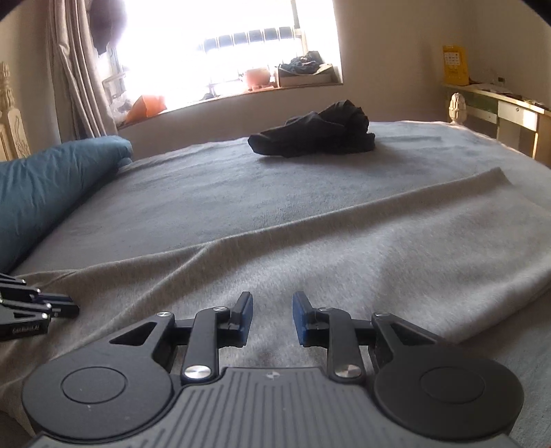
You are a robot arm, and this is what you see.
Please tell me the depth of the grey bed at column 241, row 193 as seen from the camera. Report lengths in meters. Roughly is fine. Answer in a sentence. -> The grey bed at column 241, row 193 sits 0.39 metres from the camera.
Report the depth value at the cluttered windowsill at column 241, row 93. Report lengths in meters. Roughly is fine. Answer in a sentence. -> The camera sees the cluttered windowsill at column 241, row 93 at a depth of 1.24 metres.
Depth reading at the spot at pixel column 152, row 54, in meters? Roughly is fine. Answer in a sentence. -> The spot at pixel column 152, row 54 has a depth from the camera of 1.52 metres.
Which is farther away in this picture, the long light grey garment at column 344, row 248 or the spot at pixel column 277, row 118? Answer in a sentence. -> Comparing the spot at pixel column 277, row 118 and the long light grey garment at column 344, row 248, the more distant object is the spot at pixel column 277, row 118.
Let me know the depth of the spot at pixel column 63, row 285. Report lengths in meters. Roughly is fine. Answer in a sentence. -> Measured from the camera, the spot at pixel column 63, row 285 is 0.22 metres away.
